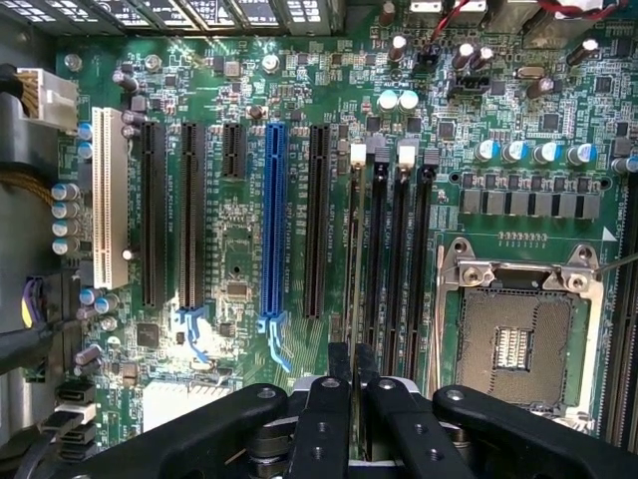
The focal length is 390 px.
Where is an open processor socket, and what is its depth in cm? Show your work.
Position in the image: (518, 340)
Edge pixels: (434, 323), (598, 337)
Size in the image = √((598 - 434)² + (337 - 323)²) = 165 px
True size ≈ 7.6 cm
Depth = focal length × true size / size in the image = 390 × 7.6 / 165 = 18.0 cm
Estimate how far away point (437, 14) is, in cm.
16.3
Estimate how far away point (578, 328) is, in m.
0.182
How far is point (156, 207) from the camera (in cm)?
18.8
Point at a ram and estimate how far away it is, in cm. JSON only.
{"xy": [354, 259], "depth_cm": 18.7}
